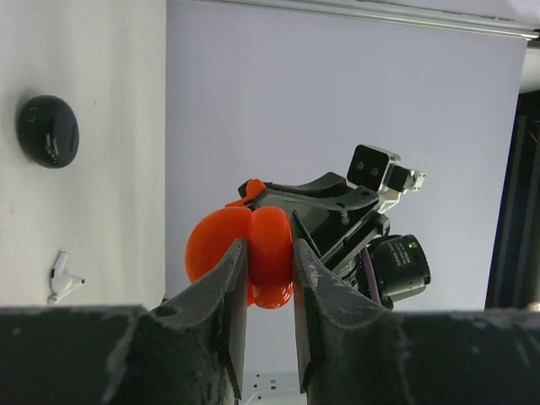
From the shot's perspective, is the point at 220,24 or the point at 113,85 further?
the point at 220,24

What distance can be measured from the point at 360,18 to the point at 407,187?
2.059 ft

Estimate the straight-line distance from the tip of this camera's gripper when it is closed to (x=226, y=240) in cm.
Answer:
2.0

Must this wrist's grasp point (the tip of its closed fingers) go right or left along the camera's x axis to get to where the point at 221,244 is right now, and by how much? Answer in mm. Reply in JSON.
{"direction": "left", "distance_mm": 22}

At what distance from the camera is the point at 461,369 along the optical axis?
3.1 cm

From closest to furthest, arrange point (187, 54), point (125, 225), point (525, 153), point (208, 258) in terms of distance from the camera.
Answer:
1. point (208, 258)
2. point (125, 225)
3. point (187, 54)
4. point (525, 153)

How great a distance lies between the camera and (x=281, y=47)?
0.78 meters

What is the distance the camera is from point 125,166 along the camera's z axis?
0.43 meters

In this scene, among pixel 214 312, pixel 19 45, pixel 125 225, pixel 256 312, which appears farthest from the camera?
pixel 256 312

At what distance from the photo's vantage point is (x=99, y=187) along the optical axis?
344 mm

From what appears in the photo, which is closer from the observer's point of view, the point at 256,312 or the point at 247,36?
the point at 247,36

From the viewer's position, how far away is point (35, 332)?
0.03 metres

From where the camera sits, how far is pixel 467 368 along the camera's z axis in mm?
31

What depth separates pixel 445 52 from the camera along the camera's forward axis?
32.67 inches

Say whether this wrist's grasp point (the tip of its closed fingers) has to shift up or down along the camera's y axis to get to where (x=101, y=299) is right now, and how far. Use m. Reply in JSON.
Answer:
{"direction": "down", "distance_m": 0.088}

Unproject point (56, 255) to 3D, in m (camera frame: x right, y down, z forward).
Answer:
(-0.172, 0.042, 0.255)

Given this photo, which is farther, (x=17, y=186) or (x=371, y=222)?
(x=371, y=222)

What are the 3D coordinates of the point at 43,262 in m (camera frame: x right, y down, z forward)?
(-0.169, 0.044, 0.237)

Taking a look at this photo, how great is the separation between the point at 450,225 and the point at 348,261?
0.75m

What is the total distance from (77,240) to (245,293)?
23.1 centimetres

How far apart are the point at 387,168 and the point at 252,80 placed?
0.56 m

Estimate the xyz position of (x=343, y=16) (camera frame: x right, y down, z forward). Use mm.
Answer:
(163, -442, 778)

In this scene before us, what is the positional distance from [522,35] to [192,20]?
2.710 ft

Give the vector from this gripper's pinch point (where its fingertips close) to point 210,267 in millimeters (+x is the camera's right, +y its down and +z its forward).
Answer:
(-27, 11, 1)

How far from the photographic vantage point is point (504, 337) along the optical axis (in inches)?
1.29

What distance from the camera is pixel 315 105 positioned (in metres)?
0.81

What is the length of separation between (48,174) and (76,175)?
4.7cm
